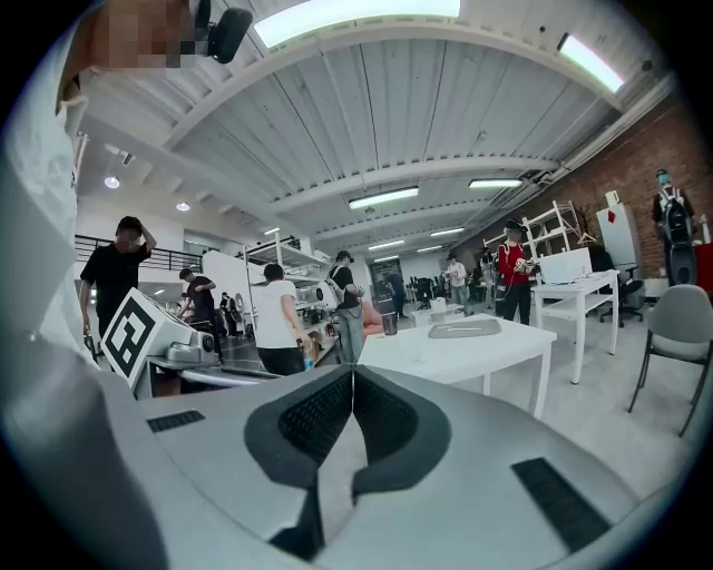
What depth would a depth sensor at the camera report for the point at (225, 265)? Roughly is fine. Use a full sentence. Relative to the camera, the point at (225, 265) sits at a depth of 586 cm.
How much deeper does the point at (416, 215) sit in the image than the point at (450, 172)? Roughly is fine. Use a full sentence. Depth-wise, the point at (416, 215) exceeds the point at (450, 172) by 194 cm.
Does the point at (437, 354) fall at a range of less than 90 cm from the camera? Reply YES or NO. YES
